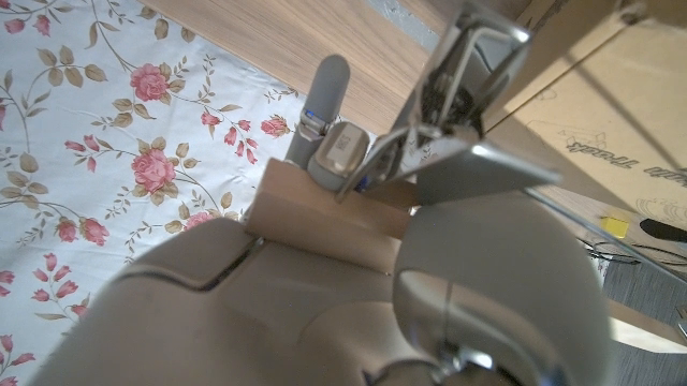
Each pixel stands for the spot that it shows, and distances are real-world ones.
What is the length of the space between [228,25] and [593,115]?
354 millimetres

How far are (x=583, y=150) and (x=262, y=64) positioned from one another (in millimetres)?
383

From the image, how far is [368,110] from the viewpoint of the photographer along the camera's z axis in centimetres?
37.3

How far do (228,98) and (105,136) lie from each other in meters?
0.178

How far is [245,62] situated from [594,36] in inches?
17.06

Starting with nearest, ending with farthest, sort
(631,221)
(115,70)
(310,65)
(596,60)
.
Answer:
(596,60) < (310,65) < (115,70) < (631,221)

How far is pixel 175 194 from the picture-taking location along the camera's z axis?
387 millimetres

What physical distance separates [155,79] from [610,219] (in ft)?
2.527

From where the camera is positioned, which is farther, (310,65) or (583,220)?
(583,220)

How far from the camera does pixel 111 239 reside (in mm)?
368

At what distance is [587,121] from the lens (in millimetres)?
110

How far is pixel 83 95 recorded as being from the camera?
1.102 ft

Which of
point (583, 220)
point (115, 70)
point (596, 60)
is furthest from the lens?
point (583, 220)

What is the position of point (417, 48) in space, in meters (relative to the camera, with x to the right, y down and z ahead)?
(0.060, -0.123, 0.208)

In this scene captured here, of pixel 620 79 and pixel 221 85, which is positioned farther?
pixel 221 85

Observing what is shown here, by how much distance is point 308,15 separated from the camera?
22.0 cm

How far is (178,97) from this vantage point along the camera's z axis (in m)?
0.371

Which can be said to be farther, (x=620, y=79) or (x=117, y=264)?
(x=117, y=264)

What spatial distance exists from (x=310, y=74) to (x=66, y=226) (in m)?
0.411

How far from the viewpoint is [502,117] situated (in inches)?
5.17

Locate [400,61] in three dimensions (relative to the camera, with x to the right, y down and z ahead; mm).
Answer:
(52, -125, 231)

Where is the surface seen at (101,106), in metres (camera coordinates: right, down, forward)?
(-0.355, -0.126, 0.344)

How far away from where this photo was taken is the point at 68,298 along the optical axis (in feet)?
1.182
